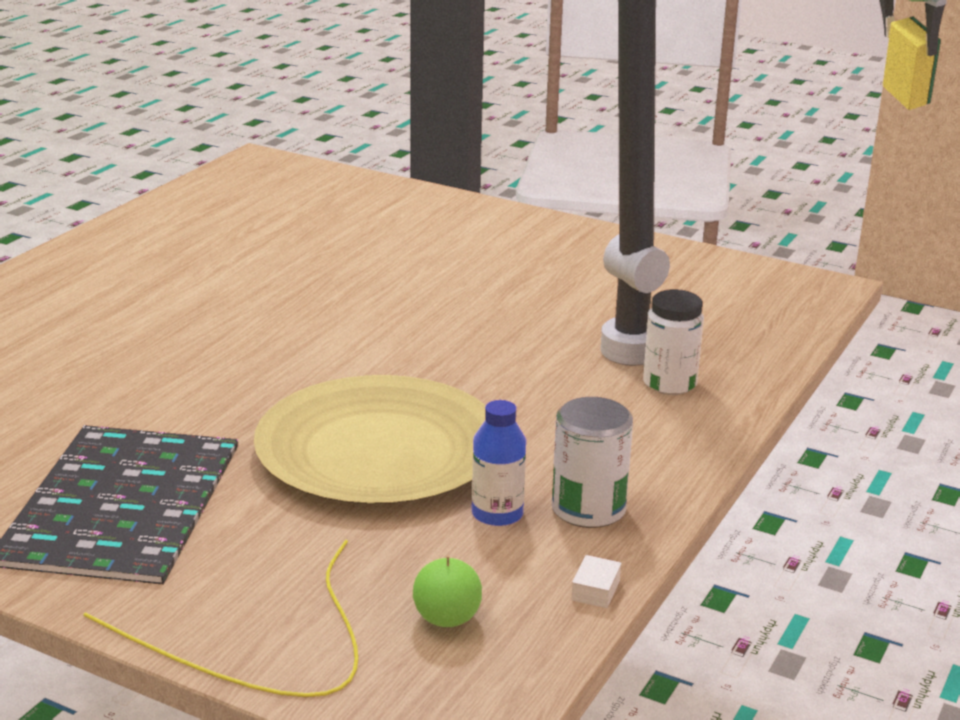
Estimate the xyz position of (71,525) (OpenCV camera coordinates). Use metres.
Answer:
(-0.389, 0.158, 1.441)

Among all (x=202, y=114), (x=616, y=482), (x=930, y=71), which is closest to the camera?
(x=616, y=482)

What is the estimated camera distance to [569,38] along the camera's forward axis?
11.030 feet

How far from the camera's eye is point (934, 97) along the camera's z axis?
3.54 meters

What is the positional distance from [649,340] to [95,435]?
0.61 m

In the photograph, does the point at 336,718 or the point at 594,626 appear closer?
the point at 336,718

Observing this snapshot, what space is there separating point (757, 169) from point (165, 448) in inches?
129.98

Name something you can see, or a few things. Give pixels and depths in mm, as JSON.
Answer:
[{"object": "block", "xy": [596, 581], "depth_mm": 1362}]

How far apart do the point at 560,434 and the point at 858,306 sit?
0.65 meters

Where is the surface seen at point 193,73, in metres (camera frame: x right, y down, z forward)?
(-1.006, -1.006, 5.309)

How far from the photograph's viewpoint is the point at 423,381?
1.68m

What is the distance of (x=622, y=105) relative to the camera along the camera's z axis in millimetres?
1633

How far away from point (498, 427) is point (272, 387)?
373 mm

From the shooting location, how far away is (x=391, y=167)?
14.871 ft

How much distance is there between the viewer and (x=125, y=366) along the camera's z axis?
174.4 cm

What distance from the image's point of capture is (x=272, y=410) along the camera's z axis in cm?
161.9

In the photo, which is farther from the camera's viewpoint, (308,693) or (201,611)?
(201,611)

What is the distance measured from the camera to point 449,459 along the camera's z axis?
1570 mm
